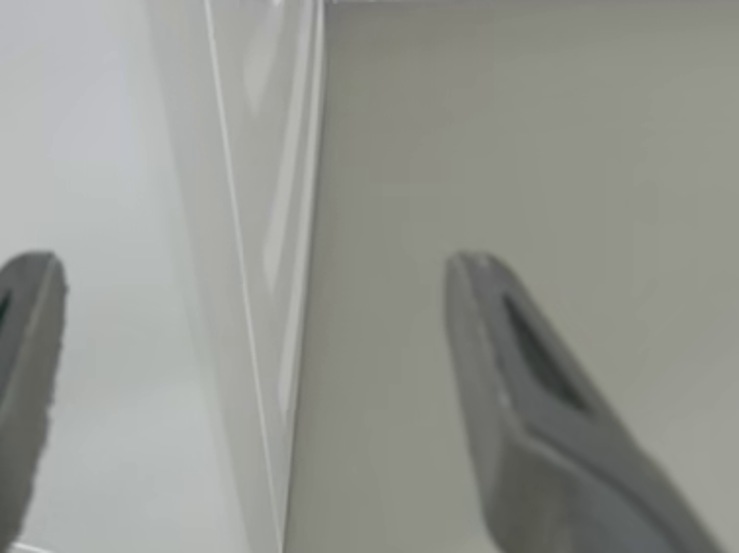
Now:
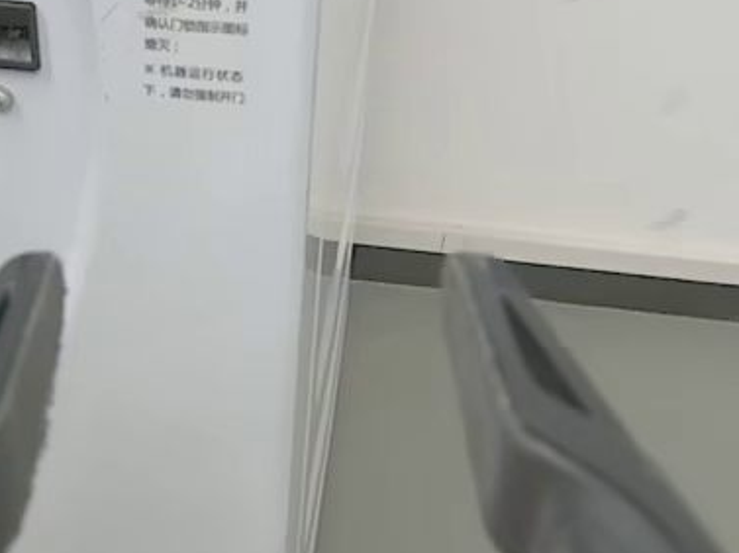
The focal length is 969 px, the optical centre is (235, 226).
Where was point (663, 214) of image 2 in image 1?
out of view
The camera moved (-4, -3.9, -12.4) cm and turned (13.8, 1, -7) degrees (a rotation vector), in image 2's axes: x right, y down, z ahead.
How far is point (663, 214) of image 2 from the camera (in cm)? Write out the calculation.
Same point in image 1: out of view, so can't triangulate
Depth by eye ≈ 90.5 cm
